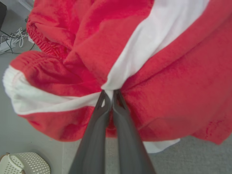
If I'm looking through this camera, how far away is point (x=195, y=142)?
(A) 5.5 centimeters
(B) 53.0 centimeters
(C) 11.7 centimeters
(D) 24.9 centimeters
C
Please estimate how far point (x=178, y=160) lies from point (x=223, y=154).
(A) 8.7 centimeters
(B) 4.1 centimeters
B
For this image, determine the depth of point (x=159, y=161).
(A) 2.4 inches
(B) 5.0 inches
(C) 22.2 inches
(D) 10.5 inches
B
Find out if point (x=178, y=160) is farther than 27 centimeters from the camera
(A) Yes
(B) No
B
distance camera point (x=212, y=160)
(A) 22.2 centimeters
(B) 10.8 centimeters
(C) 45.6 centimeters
B
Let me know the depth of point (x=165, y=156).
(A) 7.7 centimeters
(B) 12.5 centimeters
B
